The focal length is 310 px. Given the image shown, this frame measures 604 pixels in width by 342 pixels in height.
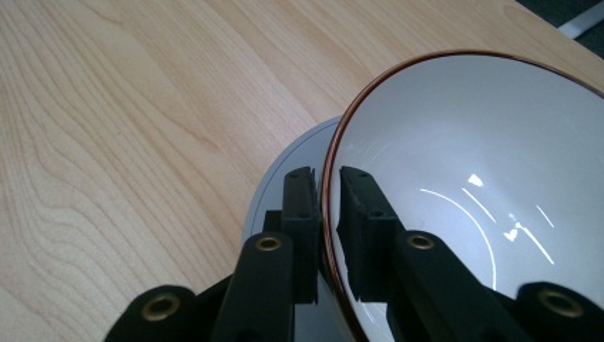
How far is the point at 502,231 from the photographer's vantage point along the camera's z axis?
144 mm

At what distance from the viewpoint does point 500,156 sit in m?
0.137

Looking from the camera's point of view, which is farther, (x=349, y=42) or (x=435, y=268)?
(x=349, y=42)

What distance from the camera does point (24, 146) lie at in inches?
6.21

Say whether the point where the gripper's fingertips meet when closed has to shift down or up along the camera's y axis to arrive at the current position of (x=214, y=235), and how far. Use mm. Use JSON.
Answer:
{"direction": "down", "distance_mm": 24}

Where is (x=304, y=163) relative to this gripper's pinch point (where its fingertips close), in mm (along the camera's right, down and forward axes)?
(-7, -10, 47)

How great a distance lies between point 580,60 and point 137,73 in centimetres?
29.8

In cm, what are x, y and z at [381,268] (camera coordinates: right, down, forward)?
(1.9, 2.3, 7.4)

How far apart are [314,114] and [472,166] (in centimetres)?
8.6

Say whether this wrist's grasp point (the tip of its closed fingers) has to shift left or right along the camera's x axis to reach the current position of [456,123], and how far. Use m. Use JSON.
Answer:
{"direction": "right", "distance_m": 0.057}

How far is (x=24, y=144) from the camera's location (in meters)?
0.158

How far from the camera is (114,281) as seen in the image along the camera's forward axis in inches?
5.28

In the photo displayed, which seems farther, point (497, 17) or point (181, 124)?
point (497, 17)

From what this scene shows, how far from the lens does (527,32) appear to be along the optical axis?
0.746 ft

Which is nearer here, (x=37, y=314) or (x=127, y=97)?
(x=37, y=314)

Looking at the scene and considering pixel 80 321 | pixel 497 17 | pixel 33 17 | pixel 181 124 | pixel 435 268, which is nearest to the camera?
pixel 435 268

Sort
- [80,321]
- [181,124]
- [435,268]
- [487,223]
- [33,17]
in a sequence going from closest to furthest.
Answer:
[435,268], [80,321], [487,223], [181,124], [33,17]

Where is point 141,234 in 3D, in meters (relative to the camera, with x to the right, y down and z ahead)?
(-0.074, 0.030, 0.143)

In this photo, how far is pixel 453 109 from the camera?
125 mm

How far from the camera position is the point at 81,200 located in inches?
5.83

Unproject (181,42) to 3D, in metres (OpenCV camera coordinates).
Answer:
(-0.076, -0.082, 0.195)

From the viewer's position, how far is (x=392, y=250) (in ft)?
0.226

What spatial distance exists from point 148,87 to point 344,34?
129 mm

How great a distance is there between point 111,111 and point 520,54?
267 mm

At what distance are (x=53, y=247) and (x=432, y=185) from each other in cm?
17.8

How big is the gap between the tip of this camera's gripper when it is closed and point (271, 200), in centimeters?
4.5

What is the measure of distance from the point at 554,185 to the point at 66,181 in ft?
0.724
